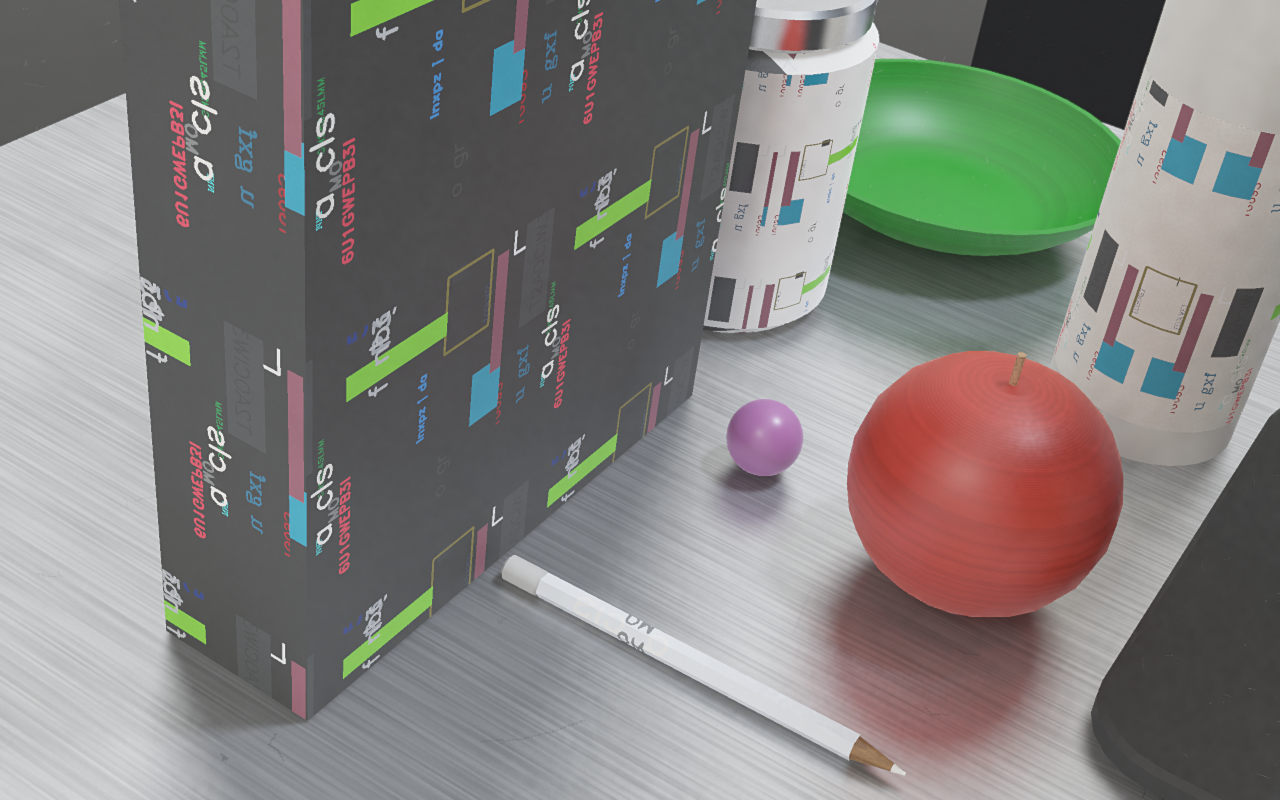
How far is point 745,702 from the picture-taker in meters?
0.473

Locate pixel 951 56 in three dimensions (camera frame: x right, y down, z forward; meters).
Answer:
(0.468, -0.516, 2.534)

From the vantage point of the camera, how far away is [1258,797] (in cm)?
45.8

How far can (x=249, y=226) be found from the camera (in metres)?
0.372

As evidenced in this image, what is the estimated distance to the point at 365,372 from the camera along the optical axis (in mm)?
406

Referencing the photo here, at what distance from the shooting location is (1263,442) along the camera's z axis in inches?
23.33

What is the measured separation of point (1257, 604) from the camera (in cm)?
52.2

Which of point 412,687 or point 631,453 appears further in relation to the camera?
point 631,453

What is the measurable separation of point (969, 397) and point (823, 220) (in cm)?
14.3

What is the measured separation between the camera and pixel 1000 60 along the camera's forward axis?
2087mm

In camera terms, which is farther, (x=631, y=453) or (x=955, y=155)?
(x=955, y=155)

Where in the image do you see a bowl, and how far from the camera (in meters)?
[975, 161], 0.752 meters

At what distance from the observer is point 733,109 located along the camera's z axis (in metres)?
0.522

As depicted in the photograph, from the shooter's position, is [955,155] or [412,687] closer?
[412,687]

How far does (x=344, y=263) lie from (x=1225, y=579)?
30.5 centimetres

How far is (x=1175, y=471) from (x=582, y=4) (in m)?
0.291

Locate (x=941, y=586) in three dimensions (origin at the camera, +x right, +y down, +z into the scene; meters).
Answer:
(0.087, 0.054, 0.487)

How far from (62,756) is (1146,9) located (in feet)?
5.830
